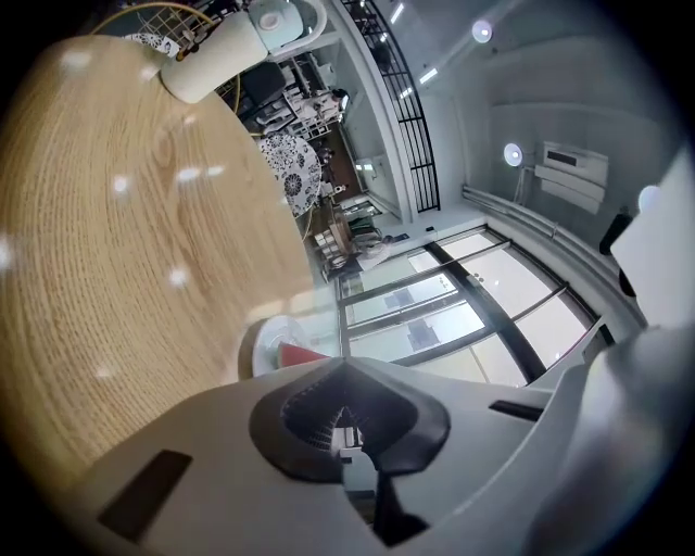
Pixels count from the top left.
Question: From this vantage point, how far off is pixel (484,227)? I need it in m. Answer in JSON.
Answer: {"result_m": 3.266}

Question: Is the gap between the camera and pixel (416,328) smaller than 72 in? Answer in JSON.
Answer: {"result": false}

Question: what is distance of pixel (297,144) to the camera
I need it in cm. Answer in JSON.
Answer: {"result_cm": 53.0}

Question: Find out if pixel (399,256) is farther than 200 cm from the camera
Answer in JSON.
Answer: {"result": true}

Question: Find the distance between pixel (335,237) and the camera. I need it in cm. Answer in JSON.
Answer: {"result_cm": 289.6}

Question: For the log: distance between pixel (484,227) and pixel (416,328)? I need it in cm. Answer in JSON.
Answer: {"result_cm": 317.4}

